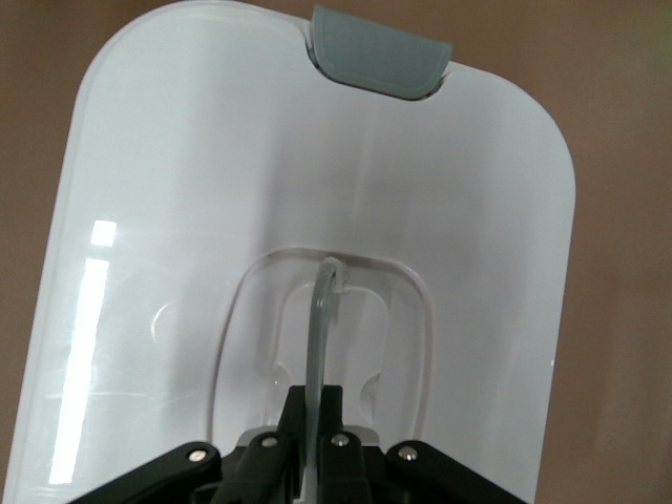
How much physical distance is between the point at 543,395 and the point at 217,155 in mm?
215

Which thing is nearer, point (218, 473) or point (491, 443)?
point (218, 473)

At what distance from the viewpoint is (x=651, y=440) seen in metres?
0.420

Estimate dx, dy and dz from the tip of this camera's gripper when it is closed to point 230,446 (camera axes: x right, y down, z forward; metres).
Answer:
(-0.041, 0.028, 0.027)

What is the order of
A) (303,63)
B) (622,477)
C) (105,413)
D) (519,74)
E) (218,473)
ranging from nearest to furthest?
(218,473)
(105,413)
(303,63)
(519,74)
(622,477)

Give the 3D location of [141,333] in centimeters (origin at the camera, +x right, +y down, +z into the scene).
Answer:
(-9.0, 3.5, 18.4)

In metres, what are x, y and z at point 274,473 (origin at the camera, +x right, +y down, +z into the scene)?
(-0.016, 0.054, 0.101)

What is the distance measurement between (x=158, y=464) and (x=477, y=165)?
0.197 metres

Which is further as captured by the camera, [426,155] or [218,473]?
[426,155]

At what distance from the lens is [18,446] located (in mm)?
161

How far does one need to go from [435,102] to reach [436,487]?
18.2cm

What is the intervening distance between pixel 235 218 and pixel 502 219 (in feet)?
0.469

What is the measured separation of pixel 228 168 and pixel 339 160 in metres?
0.055

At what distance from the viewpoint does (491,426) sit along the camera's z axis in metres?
0.218

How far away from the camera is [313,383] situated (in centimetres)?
15.4

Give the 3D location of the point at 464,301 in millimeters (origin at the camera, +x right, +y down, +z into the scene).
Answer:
(68, 25, 221)

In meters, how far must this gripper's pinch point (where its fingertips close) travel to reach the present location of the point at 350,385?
0.045

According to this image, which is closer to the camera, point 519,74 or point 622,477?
point 519,74

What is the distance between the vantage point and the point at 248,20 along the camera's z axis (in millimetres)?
187

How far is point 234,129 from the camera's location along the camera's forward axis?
19.6cm

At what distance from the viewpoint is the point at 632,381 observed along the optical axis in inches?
16.23

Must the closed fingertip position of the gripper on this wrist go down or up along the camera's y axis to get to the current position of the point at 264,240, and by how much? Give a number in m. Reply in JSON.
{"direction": "up", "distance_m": 0.070}

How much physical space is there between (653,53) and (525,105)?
1.016ft

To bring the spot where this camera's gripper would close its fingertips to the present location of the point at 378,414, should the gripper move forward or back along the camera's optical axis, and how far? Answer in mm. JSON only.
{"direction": "forward", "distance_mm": 45}

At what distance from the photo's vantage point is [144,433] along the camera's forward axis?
0.181m

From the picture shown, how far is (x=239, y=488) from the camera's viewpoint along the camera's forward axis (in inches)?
3.55

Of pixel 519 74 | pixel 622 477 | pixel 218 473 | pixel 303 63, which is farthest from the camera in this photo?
pixel 622 477
